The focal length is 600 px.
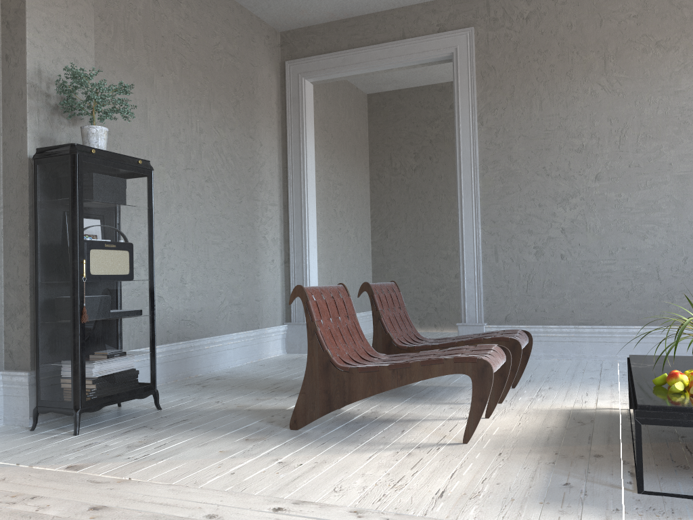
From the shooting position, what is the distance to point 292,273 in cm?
605

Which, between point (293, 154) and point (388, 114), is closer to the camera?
point (293, 154)

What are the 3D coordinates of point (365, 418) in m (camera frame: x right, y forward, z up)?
(-0.03, 3.17, -0.84)

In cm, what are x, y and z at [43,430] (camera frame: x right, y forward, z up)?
(-169, 309, -88)

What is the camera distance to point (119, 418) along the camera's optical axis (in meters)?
3.31

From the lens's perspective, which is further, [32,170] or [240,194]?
[240,194]

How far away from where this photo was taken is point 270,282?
5857mm

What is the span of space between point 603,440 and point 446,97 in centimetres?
607

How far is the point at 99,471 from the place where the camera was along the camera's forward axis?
2383 mm

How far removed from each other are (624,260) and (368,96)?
464 cm

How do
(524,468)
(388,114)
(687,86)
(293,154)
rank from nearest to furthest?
(524,468) → (687,86) → (293,154) → (388,114)

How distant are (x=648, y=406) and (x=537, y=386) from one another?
1960 millimetres

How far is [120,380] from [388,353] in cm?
153

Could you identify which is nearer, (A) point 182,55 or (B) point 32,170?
(B) point 32,170

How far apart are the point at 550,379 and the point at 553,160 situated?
6.48 ft

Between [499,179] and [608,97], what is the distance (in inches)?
43.3

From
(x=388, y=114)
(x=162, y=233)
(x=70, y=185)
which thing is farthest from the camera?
(x=388, y=114)

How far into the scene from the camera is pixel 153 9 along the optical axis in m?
4.48

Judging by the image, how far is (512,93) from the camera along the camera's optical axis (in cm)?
529

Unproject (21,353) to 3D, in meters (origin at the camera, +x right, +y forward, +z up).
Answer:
(-1.89, 3.24, -0.51)

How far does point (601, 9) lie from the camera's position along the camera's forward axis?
5.02 metres

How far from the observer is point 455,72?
546 centimetres

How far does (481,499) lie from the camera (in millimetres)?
1978
